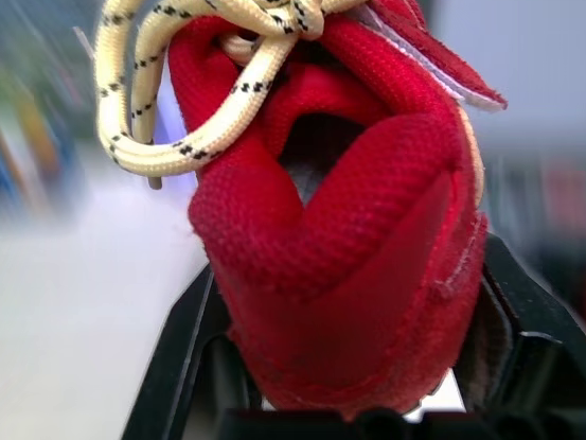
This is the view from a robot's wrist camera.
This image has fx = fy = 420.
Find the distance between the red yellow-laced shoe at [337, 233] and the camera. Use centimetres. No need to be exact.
~5cm

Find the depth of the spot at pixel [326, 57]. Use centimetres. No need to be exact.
~7cm

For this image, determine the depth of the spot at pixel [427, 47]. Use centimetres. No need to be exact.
~7cm

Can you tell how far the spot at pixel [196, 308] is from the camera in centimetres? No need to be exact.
~7cm

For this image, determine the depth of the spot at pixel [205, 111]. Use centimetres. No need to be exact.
~6cm

